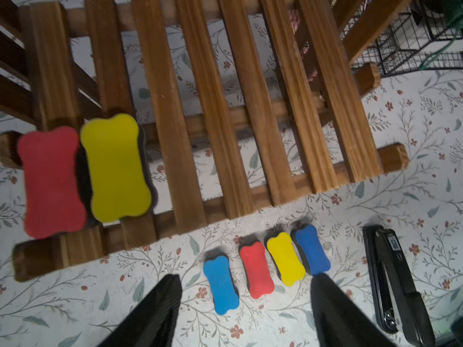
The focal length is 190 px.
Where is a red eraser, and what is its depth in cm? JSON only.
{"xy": [56, 212], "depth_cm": 12.8}
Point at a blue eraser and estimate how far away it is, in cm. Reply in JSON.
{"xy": [217, 266], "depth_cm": 27.3}
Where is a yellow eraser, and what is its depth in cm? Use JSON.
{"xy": [122, 197], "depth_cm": 13.5}
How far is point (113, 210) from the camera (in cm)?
13.4
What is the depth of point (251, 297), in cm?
29.0
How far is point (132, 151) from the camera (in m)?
0.140
